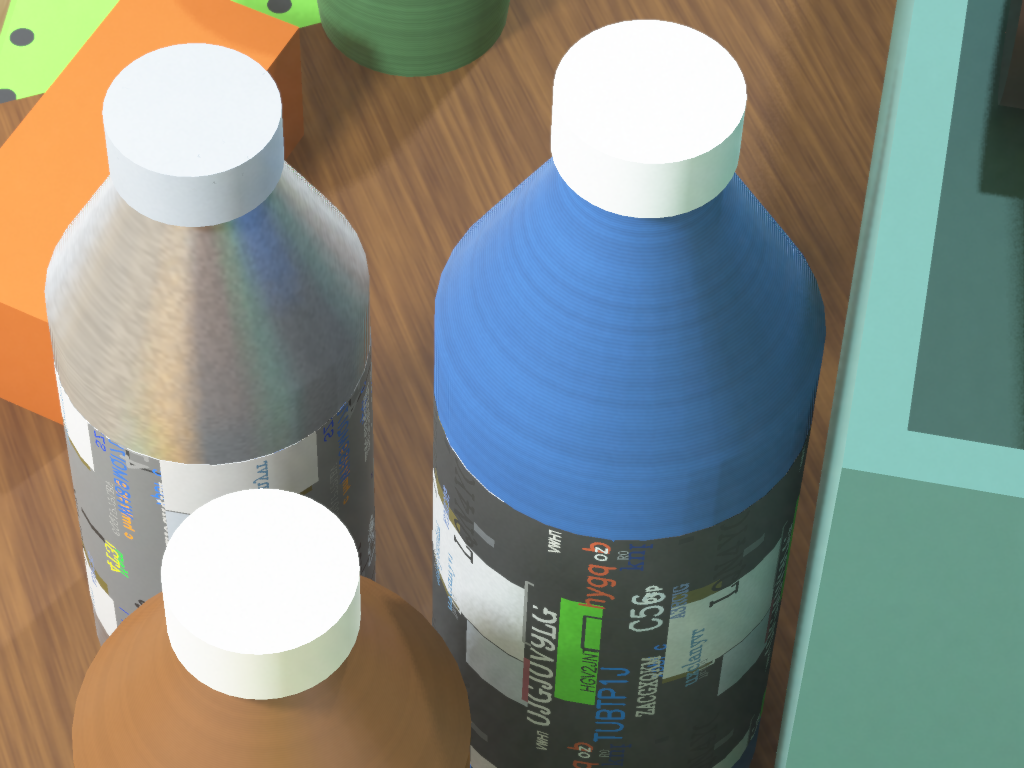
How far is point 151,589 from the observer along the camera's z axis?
59.2 cm

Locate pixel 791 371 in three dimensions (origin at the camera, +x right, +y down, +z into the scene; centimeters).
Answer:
(4.6, -0.2, 51.5)

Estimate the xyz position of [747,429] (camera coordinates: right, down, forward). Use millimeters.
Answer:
(39, 7, 511)

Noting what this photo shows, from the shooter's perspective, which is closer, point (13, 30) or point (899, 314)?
point (899, 314)

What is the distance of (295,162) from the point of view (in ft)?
2.359

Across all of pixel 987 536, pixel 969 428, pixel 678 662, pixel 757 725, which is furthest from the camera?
pixel 969 428

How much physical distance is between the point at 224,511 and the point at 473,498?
0.070 metres

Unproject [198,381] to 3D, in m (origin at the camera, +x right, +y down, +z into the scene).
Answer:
(-0.054, 0.000, 0.540)

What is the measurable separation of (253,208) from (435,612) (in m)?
0.102

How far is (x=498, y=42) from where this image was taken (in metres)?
0.743

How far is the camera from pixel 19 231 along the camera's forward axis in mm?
658

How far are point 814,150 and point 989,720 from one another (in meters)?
0.301

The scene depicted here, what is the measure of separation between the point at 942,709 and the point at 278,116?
6.19 inches

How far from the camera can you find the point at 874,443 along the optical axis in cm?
40.3

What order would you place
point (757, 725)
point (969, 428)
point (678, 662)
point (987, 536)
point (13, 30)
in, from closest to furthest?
1. point (987, 536)
2. point (678, 662)
3. point (757, 725)
4. point (969, 428)
5. point (13, 30)

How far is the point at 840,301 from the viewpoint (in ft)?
2.291

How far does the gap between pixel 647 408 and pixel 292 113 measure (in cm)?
23.1

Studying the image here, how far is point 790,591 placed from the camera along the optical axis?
0.651 metres

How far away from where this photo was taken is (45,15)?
0.746 m

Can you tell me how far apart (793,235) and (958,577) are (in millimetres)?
300

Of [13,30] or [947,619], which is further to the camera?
[13,30]

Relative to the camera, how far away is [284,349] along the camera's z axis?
542mm
